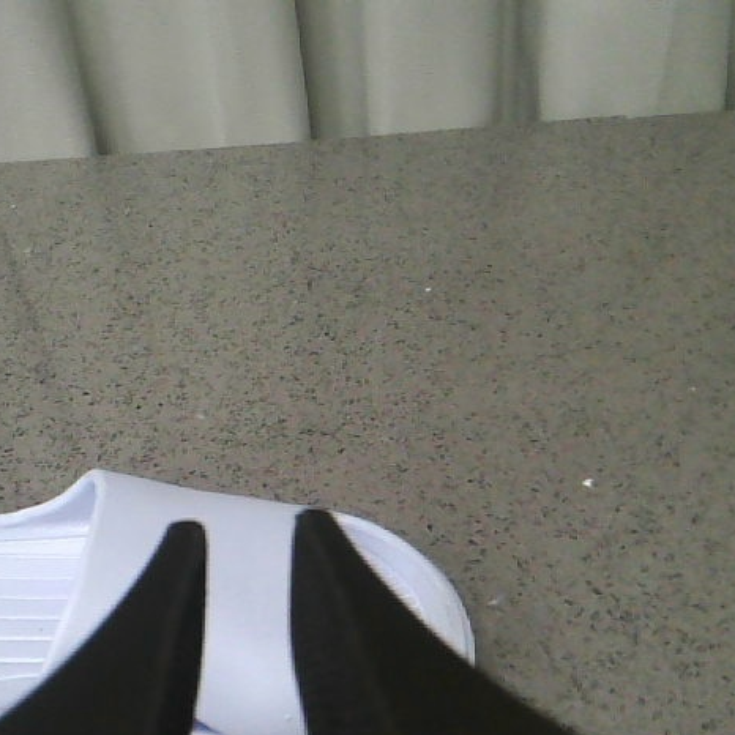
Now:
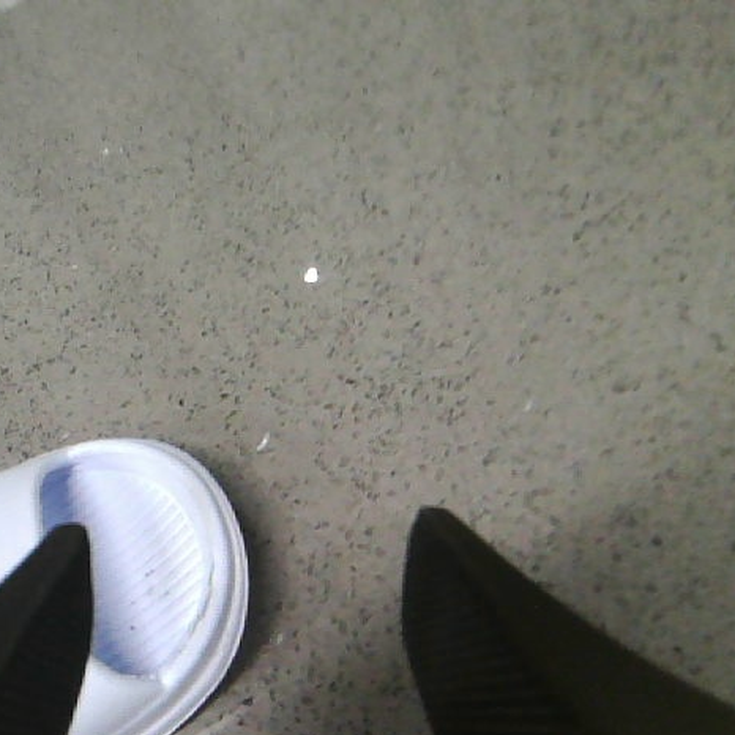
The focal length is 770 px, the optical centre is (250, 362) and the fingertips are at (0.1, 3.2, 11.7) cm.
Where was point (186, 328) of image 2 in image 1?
[455, 469]
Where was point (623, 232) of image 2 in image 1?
out of view
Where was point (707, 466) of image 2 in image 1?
out of view
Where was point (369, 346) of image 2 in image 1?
[625, 571]
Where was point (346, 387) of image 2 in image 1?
[591, 593]
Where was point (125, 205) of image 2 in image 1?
[432, 341]
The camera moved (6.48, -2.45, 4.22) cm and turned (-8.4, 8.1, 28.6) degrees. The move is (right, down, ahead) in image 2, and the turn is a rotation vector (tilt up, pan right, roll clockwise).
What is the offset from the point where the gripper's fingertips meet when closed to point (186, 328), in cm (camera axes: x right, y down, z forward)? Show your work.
Same point in image 1: (455, 469)
Lens distortion: small
Without the rotation = (455, 469) rotated by (8.4, -8.1, -28.6) degrees = (344, 277)
Disparity in x = 344 - 186 = 158 px
Pixels from centre = 344 - 250 = 94 px
Depth = (focal length * move right - pixels from centre * move ahead) / disparity = (770 * 6.48 - 94 * 4.22) / 158 = (4989.6 - 396.68) / 158 = 4592.92 / 158 = 29.1 cm
Right of the camera = (x - centre x) * depth / focal length = (186 - 250) * 29.1 / 770 = -2.4 cm
Down from the camera = (y - centre y) * depth / focal length = (328 - 362) * 29.1 / 770 = -1.3 cm
From the fingertips = (right, down, depth) - fingertips = (-2.4, -1.3, 29.1) - (0.1, 3.2, 11.7) = (-2.5, -4.5, 17.4) cm
Would closing now pinch that exact spot? no
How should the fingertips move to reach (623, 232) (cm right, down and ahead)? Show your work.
Same point in image 1: out of view, so can't triangulate
Depth by eye: about 25.1 cm
Right of the camera: about 12.0 cm
Down from the camera: about -4.2 cm
From the fingertips = (right, down, depth) - fingertips = (12.0, -4.2, 25.1) - (0.1, 3.2, 11.7) = (11.9, -7.4, 13.4) cm
Would closing now pinch that exact spot? no
